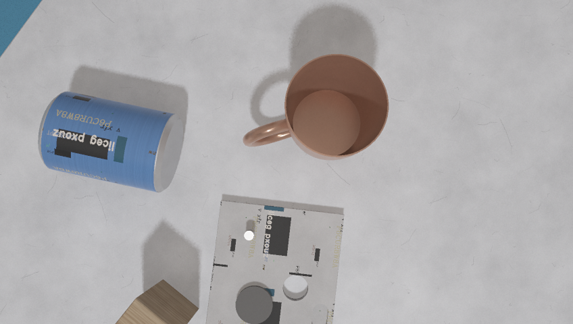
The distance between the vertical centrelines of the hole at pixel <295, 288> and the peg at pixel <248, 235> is 6.8 cm.
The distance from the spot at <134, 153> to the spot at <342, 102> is 20.6 cm.
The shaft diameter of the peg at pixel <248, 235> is 0.9 cm.
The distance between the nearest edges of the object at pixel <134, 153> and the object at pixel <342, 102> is 6.3 cm.
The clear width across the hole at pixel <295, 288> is 2.4 cm.
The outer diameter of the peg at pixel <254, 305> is 3.5 cm.
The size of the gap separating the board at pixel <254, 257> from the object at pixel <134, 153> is 5.1 cm.
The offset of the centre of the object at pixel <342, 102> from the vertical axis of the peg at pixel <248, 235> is 13.2 cm.
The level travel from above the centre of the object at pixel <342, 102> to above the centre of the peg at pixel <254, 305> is 18.9 cm.
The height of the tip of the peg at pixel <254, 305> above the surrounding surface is 0.6 cm.
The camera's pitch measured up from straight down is 3 deg.
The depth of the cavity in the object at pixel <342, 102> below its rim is 10.7 cm.
